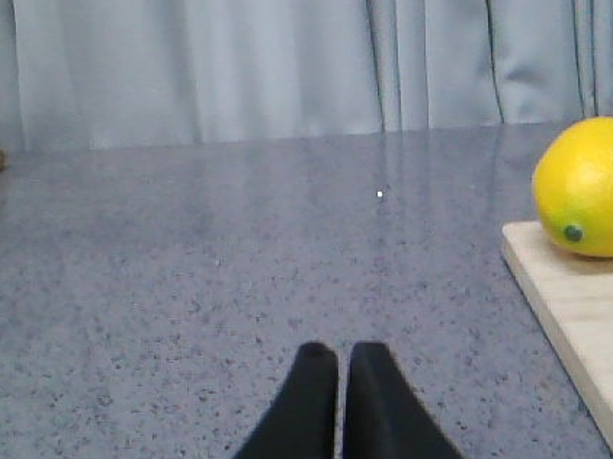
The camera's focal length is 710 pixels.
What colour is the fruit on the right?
It is yellow.

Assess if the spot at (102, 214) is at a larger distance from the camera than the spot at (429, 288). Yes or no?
yes

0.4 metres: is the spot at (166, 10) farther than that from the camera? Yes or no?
yes

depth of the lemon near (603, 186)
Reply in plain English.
Relative to the camera, the lemon near (603, 186) sits at a depth of 0.332 metres.

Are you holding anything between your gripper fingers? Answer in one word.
No

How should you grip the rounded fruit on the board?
Close your fingers gently around its sides so it isn't squashed and doesn't roll away.

